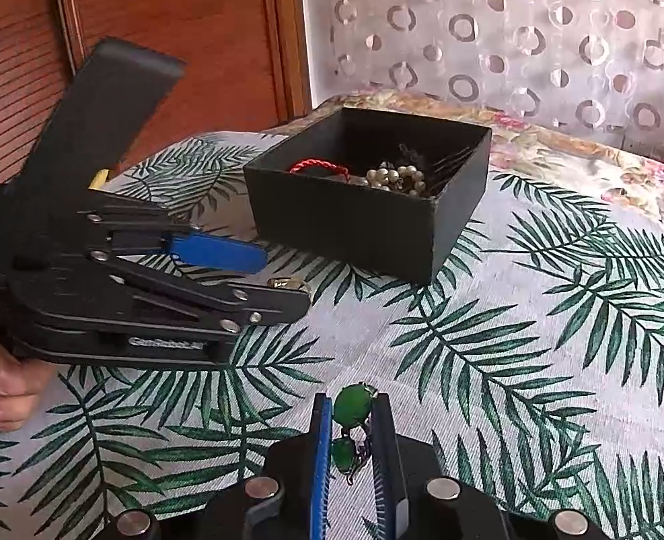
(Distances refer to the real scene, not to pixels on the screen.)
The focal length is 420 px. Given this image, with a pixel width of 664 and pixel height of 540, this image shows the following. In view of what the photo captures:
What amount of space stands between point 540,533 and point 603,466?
107mm

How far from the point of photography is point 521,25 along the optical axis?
155.0 centimetres

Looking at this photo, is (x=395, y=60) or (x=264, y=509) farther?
(x=395, y=60)

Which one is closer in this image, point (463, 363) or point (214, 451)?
point (214, 451)

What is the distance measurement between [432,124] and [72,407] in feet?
1.001

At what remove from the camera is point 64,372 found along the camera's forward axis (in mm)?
206

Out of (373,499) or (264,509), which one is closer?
(264,509)

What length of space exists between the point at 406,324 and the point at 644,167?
125.1 cm

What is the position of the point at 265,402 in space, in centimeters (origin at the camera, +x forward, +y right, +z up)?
(18.2, -3.1, -6.0)

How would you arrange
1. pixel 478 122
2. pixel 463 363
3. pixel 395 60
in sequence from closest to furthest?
pixel 463 363 < pixel 478 122 < pixel 395 60

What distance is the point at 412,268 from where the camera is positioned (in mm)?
229

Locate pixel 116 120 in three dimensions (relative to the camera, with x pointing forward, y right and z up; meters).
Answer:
(0.104, -0.063, 0.044)

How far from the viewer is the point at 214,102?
112.6 centimetres

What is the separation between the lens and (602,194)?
0.871m

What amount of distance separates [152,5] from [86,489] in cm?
108.3

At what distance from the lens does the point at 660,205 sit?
32.40 inches

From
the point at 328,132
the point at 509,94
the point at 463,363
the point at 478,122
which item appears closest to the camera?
the point at 463,363

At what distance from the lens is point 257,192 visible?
0.260 meters

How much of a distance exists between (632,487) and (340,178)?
267mm

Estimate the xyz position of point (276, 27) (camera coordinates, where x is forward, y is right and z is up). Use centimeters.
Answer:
(121.4, -19.3, 81.5)

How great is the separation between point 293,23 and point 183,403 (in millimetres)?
2258

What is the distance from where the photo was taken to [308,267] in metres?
0.257

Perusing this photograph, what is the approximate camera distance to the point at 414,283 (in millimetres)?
236
